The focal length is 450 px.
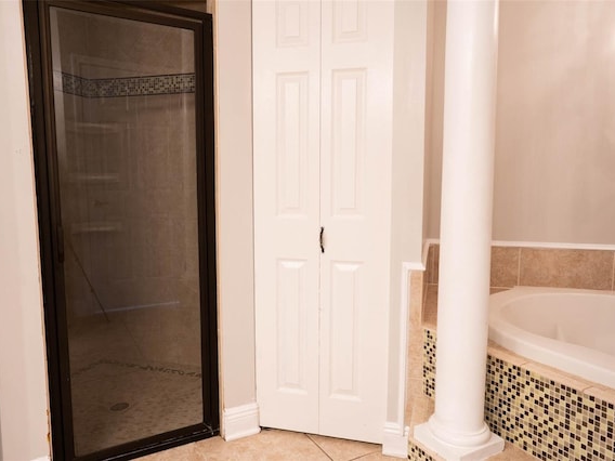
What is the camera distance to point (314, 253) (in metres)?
2.23

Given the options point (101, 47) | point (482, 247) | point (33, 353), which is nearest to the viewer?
point (482, 247)

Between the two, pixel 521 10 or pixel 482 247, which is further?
pixel 521 10

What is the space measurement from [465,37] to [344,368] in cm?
156

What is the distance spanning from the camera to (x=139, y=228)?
285 cm

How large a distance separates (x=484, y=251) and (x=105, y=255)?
2350 mm

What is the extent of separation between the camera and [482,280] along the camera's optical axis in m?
1.60

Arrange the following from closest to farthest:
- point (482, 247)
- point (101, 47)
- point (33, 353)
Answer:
point (482, 247)
point (33, 353)
point (101, 47)

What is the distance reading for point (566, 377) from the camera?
156 cm

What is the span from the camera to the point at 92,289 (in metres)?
2.89

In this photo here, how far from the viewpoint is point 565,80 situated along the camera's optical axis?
2604 millimetres

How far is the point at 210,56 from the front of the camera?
2.20 metres

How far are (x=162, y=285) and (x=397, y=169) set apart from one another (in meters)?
1.69

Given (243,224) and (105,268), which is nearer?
(243,224)

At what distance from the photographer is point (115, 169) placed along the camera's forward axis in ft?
8.98

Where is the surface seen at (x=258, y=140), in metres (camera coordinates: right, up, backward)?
(-0.24, 0.45, -2.25)

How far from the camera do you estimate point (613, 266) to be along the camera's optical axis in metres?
2.59

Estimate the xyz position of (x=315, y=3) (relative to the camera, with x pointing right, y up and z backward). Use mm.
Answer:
(38, 1062, -2119)

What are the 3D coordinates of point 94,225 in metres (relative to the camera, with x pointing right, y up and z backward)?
(-1.32, 0.03, -2.84)

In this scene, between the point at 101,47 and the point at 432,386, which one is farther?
the point at 101,47

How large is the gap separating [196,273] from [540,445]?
179 centimetres

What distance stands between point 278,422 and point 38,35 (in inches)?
82.0

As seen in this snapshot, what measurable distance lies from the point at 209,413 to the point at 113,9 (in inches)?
78.5
